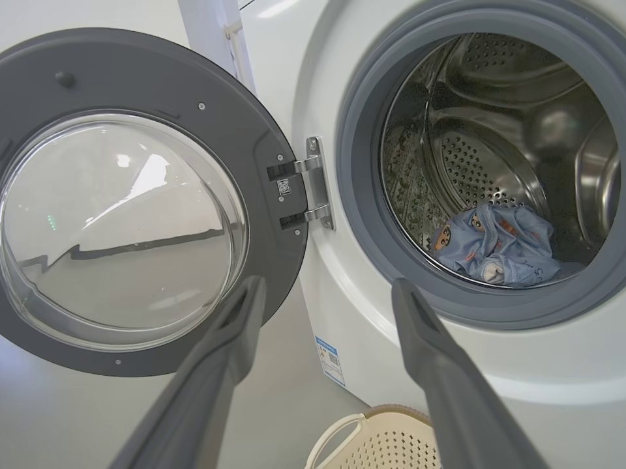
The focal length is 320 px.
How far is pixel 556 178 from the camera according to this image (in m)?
0.529

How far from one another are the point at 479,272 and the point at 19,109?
57.6cm

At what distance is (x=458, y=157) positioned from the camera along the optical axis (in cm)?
60.2

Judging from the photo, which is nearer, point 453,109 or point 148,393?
point 453,109

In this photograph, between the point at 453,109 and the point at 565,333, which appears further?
the point at 453,109

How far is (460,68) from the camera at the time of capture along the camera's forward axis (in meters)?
0.532

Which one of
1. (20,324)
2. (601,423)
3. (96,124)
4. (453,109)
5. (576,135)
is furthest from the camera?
(453,109)

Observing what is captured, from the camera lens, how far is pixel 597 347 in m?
0.270

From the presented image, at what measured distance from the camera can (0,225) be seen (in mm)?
340

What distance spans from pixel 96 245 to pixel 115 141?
118 millimetres

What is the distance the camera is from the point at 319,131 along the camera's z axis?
420 mm

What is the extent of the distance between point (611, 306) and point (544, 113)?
1.246 ft

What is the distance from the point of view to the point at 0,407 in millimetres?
791

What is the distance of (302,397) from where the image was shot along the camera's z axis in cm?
67.5

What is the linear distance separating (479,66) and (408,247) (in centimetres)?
33.4

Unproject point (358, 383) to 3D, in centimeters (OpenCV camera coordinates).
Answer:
(8.7, 27.7, 58.6)

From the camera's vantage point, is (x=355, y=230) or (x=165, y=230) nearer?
(x=165, y=230)

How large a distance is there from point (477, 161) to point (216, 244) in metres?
0.493

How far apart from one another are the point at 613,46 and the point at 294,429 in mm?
689

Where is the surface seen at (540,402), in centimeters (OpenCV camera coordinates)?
(23.5, 17.3, 31.4)

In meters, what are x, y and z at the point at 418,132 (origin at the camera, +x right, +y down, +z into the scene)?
(0.209, -0.200, 0.614)

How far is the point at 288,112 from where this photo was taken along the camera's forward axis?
41.8cm

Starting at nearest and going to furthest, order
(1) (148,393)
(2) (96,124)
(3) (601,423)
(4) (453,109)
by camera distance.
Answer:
1. (3) (601,423)
2. (2) (96,124)
3. (4) (453,109)
4. (1) (148,393)
